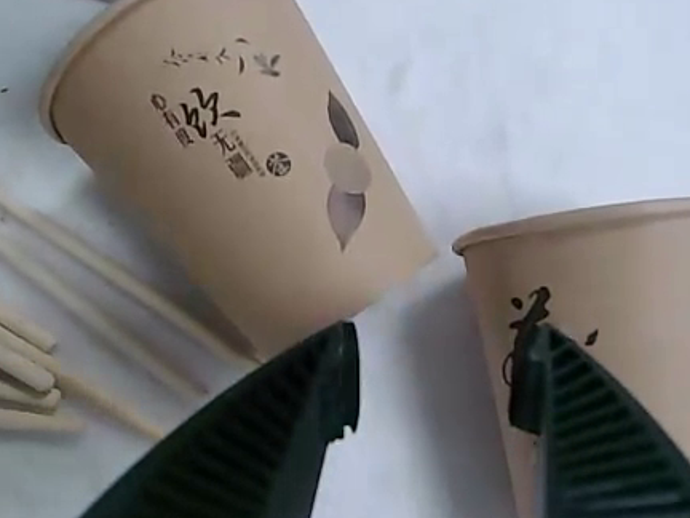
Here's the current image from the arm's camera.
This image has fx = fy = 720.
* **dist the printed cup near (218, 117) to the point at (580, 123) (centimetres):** 14
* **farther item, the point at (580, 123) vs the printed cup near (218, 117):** point at (580, 123)
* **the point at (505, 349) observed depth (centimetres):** 17
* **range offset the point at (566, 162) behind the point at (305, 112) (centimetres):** 8
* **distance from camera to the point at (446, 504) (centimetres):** 21
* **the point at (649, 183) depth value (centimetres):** 24
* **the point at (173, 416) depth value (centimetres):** 21
